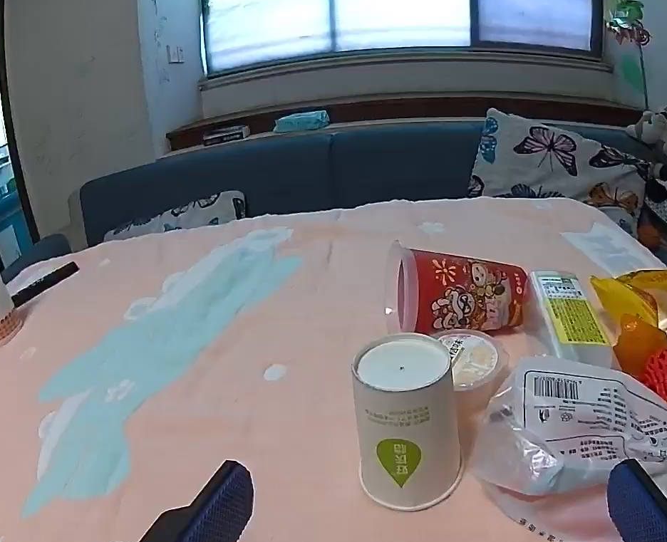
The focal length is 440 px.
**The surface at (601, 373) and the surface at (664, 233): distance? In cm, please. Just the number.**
133.2

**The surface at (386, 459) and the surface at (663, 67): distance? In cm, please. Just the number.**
188.4

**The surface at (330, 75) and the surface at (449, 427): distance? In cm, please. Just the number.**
203.9

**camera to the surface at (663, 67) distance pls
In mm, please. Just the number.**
1259

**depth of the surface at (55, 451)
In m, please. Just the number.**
0.308

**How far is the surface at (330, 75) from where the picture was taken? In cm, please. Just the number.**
197.5

